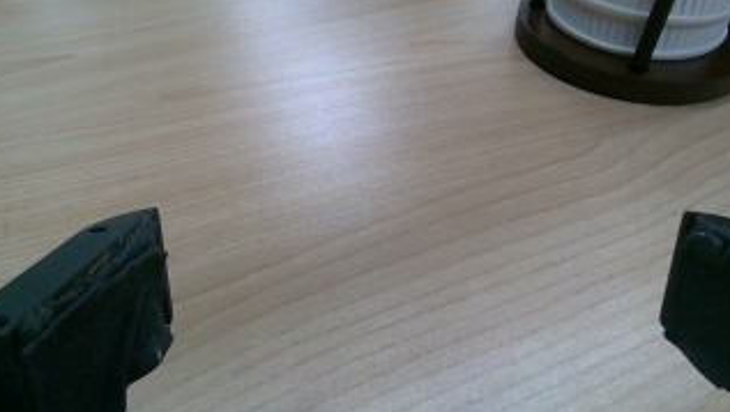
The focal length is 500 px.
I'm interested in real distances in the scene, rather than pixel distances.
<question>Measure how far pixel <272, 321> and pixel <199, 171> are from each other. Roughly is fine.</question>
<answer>71 mm.</answer>
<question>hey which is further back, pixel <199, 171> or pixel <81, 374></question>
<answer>Pixel <199, 171>.</answer>
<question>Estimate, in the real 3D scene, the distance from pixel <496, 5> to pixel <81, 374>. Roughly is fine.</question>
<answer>272 mm.</answer>
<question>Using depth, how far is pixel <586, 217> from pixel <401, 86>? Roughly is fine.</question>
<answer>96 mm.</answer>
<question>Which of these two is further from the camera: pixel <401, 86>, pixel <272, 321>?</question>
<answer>Pixel <401, 86>.</answer>
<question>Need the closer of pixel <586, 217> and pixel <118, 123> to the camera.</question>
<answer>Pixel <586, 217>.</answer>
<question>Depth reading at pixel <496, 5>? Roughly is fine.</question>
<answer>275 mm.</answer>
